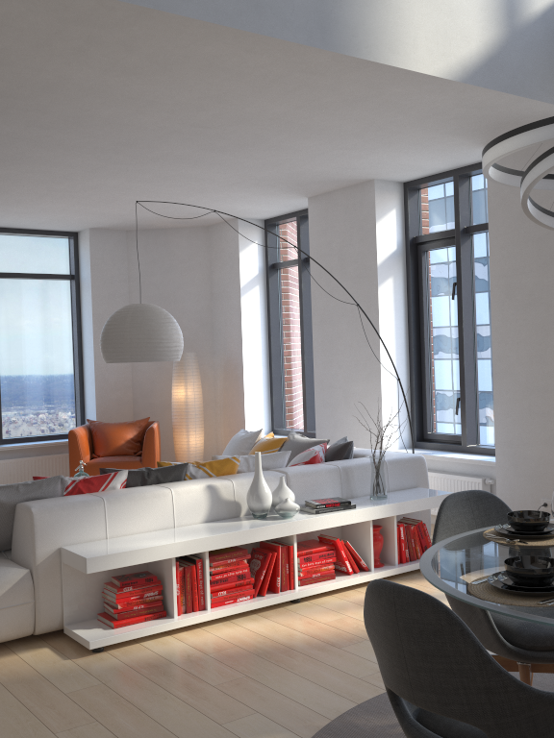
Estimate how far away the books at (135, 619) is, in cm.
461.7
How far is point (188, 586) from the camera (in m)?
4.749
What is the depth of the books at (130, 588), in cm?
463.1
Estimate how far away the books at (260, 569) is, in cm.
503.0
